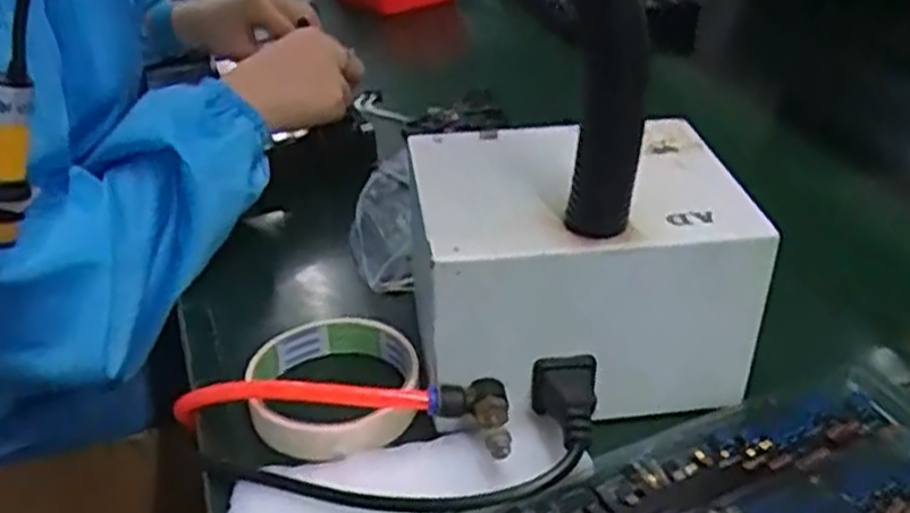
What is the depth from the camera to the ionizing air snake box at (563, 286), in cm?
44.6
